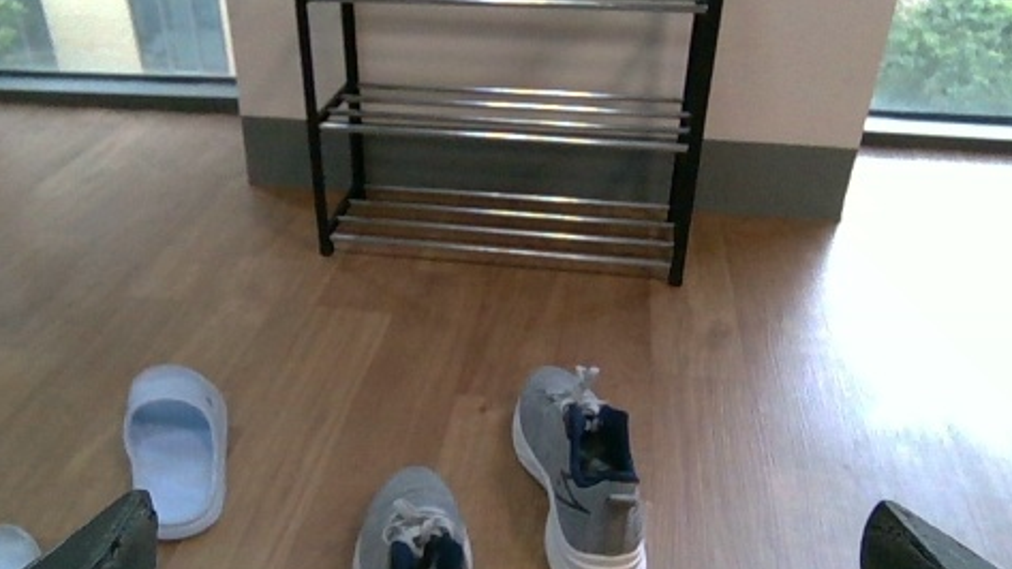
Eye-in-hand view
Q: Which side of the image centre is crowded by the slipper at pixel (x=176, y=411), right or left?
A: left
Q: Would the slipper be cut away before the middle if you cropped the photo bit by bit from its left side?
A: yes
